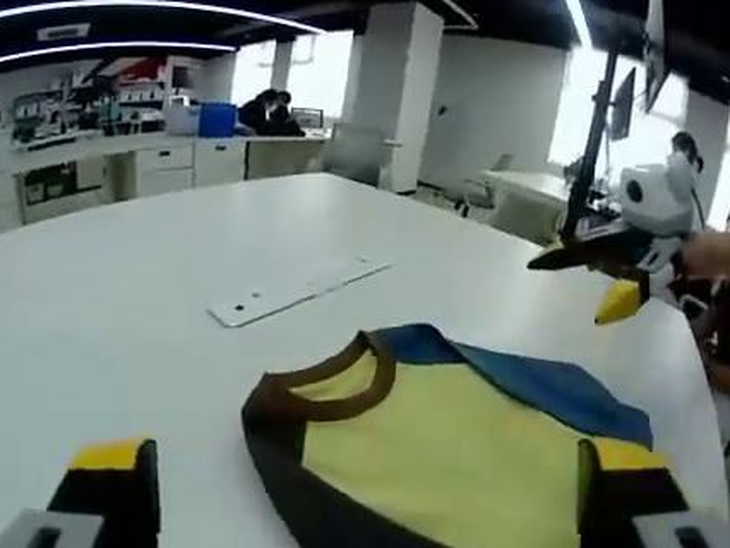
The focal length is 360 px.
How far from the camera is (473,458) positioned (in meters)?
0.243

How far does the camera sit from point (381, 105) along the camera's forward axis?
4.177 metres

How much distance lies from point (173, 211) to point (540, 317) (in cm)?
72.2

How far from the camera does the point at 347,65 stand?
4890mm

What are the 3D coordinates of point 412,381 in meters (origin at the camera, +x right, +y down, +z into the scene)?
(0.044, 0.098, 0.322)

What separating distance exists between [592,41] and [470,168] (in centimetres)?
260.0

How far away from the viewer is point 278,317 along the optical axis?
39.4cm

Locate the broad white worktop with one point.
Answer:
(7, 336)

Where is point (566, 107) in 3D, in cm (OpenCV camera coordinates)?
(266.7, -226.3, 390.8)

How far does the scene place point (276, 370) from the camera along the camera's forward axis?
31.4cm

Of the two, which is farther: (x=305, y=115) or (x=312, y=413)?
(x=305, y=115)

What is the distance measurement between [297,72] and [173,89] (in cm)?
212.6

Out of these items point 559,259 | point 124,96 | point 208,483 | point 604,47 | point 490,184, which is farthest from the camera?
point 124,96

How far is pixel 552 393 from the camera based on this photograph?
312 mm

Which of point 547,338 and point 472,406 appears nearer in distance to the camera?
point 472,406

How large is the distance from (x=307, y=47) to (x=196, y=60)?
2.616 metres

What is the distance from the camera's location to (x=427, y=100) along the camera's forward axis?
4.341m

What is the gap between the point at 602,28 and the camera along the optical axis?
276.5 cm
